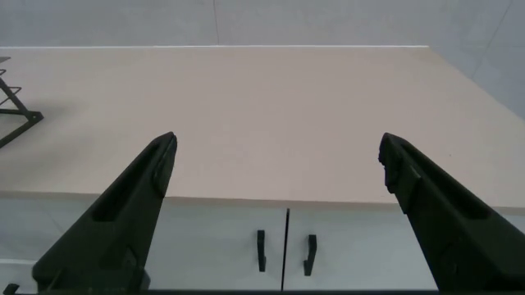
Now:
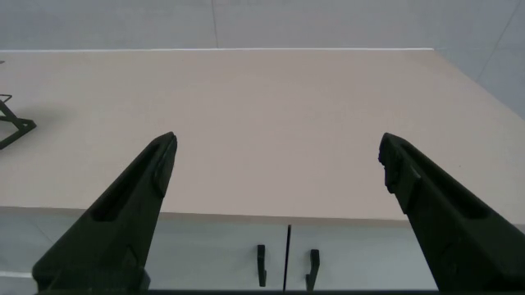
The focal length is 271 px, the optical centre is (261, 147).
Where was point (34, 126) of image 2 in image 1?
[42, 118]
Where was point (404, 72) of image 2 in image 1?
[399, 67]
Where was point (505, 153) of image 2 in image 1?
[494, 142]
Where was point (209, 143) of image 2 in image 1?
[211, 133]
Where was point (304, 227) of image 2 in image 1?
[303, 211]
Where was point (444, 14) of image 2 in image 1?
[439, 12]
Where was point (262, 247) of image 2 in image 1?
[262, 232]
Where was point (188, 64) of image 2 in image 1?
[190, 60]
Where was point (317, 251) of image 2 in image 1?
[314, 236]
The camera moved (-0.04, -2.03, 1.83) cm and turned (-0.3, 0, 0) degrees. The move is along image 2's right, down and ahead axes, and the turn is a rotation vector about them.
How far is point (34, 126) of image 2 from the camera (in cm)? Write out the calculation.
Match in image 1: (42, 118)
Lens distortion: small
Corrected for the turn = (42, 118) rotated by (0.3, 0, 0) degrees = (42, 117)
Shift in y = 117 - 126 = -9 px, too small to triangulate
Depth ~ 48.2 cm
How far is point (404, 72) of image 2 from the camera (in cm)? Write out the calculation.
Match in image 1: (399, 67)
Lens distortion: small
Corrected for the turn = (399, 67) rotated by (0.3, 0, 0) degrees = (399, 65)
Shift in y = 65 - 72 = -7 px, too small to triangulate
Depth ~ 62.5 cm
